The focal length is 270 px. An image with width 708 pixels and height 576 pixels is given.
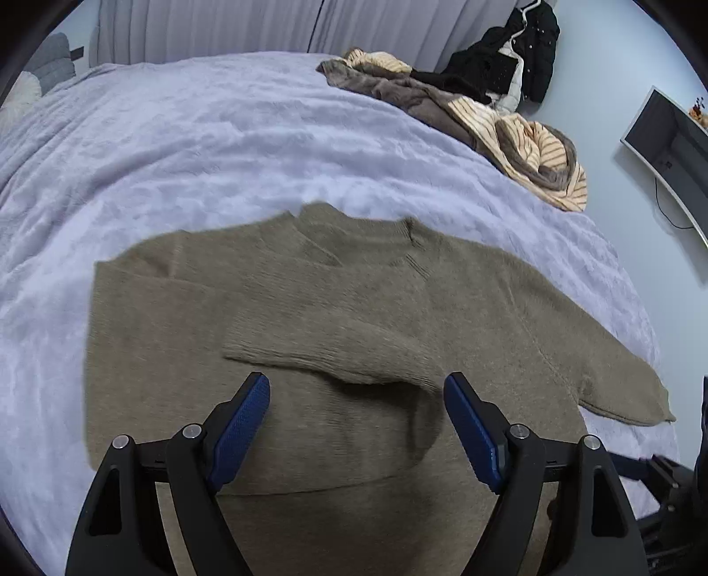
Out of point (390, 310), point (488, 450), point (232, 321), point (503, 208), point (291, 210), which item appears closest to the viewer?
point (488, 450)

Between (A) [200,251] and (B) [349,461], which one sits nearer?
(B) [349,461]

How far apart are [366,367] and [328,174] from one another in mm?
242

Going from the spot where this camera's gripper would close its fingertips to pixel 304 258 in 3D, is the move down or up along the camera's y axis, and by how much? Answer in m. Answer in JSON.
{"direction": "up", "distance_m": 0.070}

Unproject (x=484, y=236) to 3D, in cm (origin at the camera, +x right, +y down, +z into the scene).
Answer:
(15.1, -7.7, 29.0)

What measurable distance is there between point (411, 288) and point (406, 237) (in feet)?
0.223

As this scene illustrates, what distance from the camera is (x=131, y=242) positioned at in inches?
7.57

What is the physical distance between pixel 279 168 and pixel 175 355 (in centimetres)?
23.8

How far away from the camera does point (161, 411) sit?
128 millimetres

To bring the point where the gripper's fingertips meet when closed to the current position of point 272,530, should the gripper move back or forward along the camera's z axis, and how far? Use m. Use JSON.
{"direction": "back", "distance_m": 0.022}

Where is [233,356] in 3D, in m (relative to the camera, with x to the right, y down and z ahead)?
(-0.078, 0.034, 0.159)

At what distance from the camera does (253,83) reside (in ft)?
1.535

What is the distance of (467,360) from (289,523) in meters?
0.177

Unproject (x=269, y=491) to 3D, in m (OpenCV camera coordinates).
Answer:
(-0.048, 0.106, 0.121)

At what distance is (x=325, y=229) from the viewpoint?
22.9 cm

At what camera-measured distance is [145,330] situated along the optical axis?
0.501ft

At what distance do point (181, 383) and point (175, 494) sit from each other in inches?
4.64

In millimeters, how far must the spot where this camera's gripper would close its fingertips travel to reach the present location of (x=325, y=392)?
41

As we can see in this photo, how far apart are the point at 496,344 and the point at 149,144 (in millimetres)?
499

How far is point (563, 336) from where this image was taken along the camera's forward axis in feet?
0.823

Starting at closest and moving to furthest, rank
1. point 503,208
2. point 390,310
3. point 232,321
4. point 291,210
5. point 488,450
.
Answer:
point 488,450 → point 232,321 → point 390,310 → point 291,210 → point 503,208

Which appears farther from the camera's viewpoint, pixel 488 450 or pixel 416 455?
pixel 416 455

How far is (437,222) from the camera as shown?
28.3 cm

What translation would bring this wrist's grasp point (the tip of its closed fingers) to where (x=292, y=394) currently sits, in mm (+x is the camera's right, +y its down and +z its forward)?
(-38, 21, 25)

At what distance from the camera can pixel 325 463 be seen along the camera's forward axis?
0.137m

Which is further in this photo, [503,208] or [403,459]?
[503,208]

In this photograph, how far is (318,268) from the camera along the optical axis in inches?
8.34
